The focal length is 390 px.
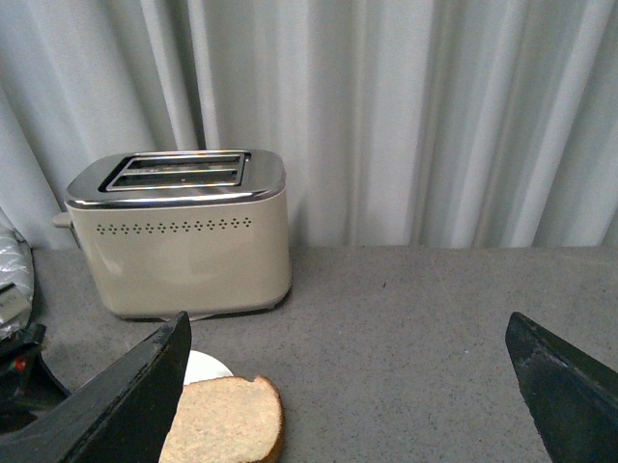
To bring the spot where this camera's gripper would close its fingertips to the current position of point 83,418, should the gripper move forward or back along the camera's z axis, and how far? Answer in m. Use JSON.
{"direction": "back", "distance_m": 0.037}

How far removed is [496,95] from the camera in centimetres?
52.7

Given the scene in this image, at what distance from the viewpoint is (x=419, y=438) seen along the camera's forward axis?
36.0 centimetres

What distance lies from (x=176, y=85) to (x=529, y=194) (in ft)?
1.831

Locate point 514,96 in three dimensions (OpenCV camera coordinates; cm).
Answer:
(29.7, -20.3, 55.3)

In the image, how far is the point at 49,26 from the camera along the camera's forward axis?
0.480 meters

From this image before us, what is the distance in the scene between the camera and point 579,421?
0.076m

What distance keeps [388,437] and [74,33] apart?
594 millimetres

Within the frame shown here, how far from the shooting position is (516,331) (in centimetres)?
9.6

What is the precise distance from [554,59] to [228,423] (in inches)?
23.69

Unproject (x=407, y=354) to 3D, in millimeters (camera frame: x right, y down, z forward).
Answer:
(114, 138, 449)

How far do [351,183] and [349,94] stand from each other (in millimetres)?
147

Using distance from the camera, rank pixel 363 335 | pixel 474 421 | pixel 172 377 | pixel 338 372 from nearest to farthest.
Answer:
pixel 172 377, pixel 474 421, pixel 338 372, pixel 363 335

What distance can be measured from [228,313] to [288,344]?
3.60 inches

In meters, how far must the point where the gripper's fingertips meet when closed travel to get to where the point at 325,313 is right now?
0.418

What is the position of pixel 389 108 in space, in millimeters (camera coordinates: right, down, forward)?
(116, -186, 557)

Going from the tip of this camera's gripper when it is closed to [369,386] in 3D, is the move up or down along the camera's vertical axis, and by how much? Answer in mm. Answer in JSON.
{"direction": "down", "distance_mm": 139}

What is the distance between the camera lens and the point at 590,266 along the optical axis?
597mm

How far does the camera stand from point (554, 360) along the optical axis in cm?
8.1

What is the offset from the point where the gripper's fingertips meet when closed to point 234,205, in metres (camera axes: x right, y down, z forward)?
(-0.089, -0.055, 0.316)

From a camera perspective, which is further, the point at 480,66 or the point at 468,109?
the point at 468,109

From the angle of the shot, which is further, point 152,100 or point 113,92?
point 152,100

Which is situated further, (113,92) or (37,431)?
(113,92)

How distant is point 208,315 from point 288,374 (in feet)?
0.455

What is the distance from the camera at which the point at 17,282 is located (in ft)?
1.679

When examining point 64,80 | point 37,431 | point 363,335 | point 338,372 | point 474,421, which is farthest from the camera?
point 64,80

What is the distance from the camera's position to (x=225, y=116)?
587 mm
